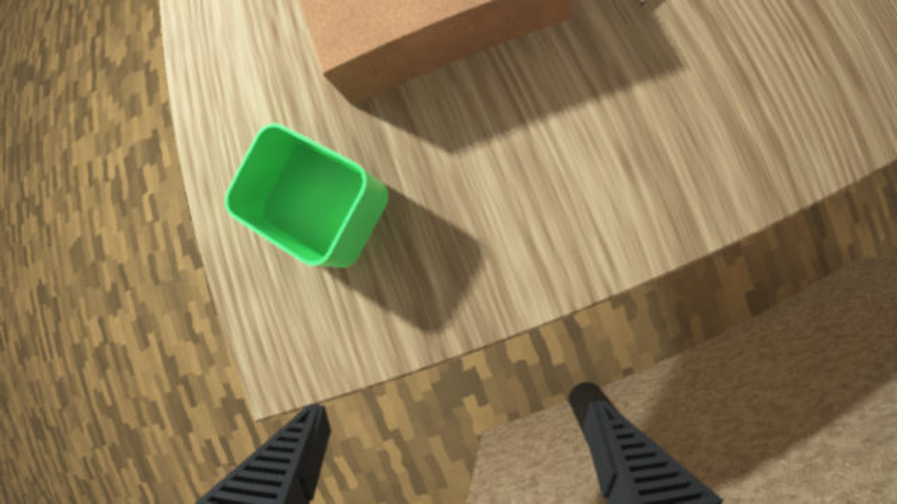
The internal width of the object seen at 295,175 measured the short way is 5.5 cm.
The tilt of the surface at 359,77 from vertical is 0°.
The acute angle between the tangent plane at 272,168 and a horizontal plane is 90°.
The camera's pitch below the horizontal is 81°.
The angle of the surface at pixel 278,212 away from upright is 90°.
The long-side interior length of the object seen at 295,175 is 7.3 cm.
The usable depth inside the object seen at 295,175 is 4.2 cm.
